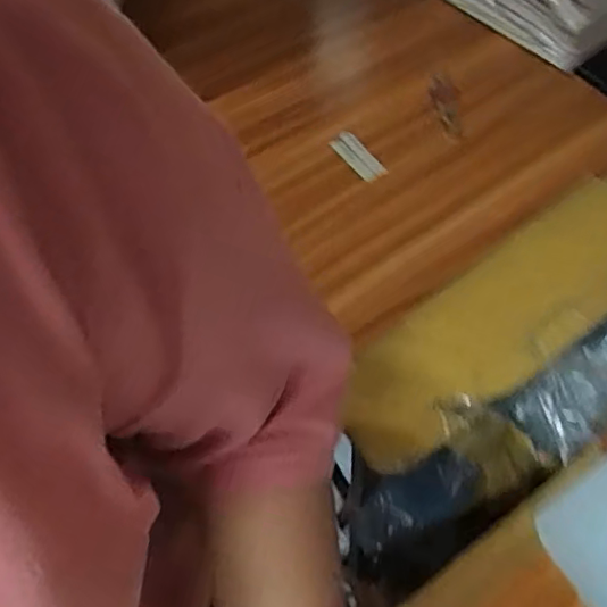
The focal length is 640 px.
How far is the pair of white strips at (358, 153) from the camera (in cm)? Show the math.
Opposite edges: (336, 135), (377, 178)
True span: about 6.1 cm
Span in the image = sqrt((377 - 336)^2 + (178 - 135)^2) = 59 px
Distance from the camera = focal length * true span / span in the image = 640 * 6.1 / 59 = 66.2 cm
